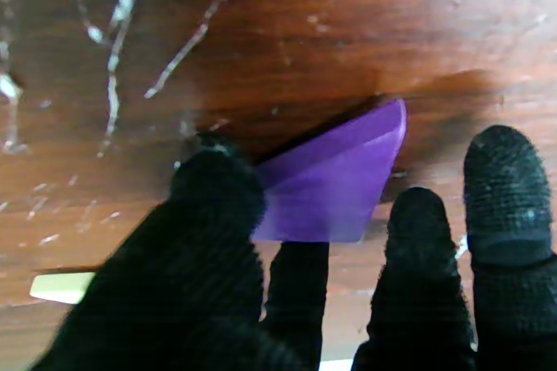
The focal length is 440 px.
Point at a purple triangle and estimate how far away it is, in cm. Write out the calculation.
Pixel: (325, 179)
Opposite edges: (259, 166), (389, 172)
Apparent size = √((389 - 259)² + (172 - 166)²) = 130 px
Real size ≈ 3.4 cm
Distance = focal length × real size / apparent size = 440 × 3.4 / 130 = 11.5 cm
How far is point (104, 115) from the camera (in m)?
0.10
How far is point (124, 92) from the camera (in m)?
0.10
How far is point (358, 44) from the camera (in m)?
0.09
